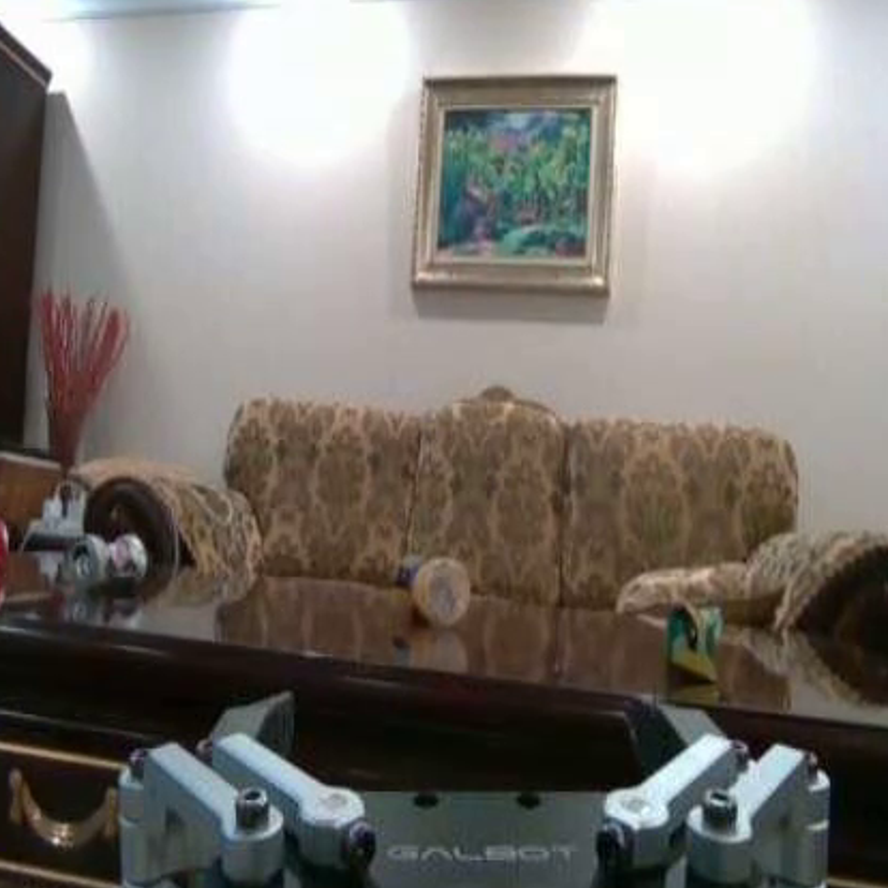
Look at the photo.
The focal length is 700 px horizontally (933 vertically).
Measured across, the framed painting comes to 0.75 m.
The depth of the framed painting is 2.73 m.
